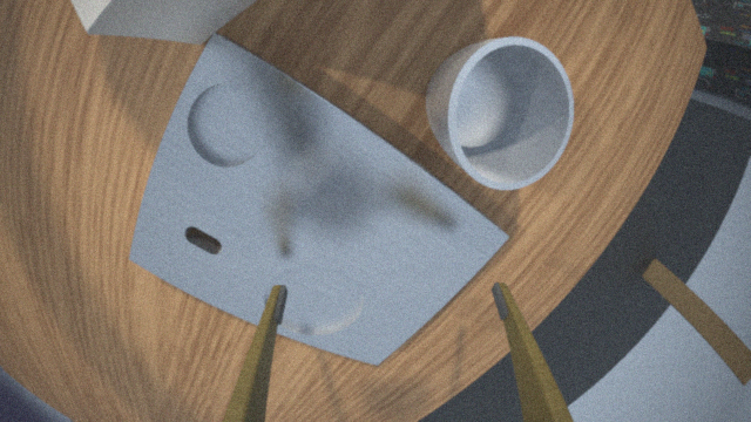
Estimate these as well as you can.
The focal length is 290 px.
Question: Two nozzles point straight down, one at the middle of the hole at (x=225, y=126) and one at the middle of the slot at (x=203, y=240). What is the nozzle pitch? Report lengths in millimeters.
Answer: 55

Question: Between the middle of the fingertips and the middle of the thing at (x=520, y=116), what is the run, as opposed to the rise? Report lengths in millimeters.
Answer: 85

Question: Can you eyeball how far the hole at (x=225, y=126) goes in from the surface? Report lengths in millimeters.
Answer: 5

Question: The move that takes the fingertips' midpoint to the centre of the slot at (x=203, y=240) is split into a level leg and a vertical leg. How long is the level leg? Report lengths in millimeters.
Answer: 87

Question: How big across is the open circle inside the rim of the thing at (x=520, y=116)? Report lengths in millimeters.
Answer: 51

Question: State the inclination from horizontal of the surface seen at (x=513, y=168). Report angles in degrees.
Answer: 87

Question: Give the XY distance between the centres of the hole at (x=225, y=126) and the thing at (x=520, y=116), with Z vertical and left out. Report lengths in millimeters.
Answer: 105

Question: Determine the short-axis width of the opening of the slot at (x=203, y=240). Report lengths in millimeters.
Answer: 10

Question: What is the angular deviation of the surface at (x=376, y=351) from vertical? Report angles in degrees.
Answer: 90

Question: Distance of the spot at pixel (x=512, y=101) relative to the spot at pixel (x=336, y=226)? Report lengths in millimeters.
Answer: 101

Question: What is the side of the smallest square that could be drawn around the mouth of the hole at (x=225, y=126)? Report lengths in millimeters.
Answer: 33

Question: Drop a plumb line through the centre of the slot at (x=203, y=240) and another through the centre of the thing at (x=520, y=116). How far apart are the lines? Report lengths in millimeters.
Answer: 138

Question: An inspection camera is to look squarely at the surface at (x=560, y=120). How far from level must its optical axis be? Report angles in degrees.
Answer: 1

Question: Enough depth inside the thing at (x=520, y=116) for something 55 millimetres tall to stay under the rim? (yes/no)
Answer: no

